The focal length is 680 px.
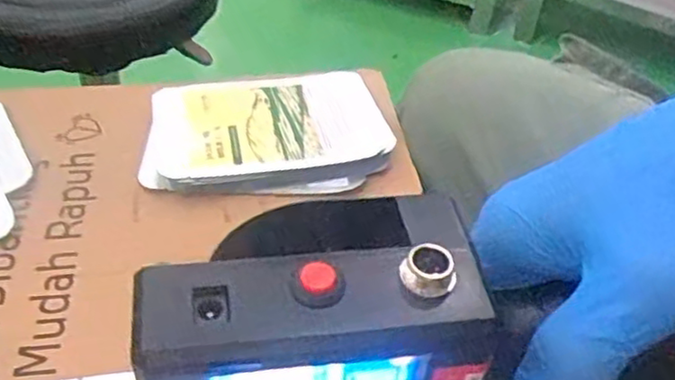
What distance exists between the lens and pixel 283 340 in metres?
0.165

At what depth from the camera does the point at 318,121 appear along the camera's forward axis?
0.423 m

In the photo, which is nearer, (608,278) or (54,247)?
(608,278)

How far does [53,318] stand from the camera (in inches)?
12.55

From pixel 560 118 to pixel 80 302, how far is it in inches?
11.32

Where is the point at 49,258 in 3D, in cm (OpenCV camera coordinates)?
(-14.6, 3.5, 34.6)

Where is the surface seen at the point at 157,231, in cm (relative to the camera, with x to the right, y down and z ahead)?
(-9.5, 2.2, 36.4)

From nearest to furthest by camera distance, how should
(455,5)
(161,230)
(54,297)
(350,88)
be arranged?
(54,297) → (161,230) → (350,88) → (455,5)

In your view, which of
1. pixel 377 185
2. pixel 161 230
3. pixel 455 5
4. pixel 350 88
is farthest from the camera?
pixel 455 5

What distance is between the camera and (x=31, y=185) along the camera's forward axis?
37.9 centimetres

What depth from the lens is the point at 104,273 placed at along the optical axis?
34.1 cm

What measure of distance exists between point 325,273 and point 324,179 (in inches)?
8.76

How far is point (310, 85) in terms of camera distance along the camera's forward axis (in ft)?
1.466

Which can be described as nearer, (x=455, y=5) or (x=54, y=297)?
(x=54, y=297)

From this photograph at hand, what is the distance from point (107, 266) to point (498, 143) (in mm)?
238

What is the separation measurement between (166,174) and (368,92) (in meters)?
0.144

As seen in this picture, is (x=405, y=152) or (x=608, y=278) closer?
(x=608, y=278)

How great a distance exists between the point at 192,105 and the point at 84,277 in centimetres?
13.5

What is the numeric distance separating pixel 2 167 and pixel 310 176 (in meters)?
0.173

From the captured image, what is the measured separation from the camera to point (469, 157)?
422 millimetres

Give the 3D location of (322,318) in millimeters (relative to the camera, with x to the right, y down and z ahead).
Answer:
(-4, 32, 170)

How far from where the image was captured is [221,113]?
41.5cm

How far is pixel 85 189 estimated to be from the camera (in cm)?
38.5
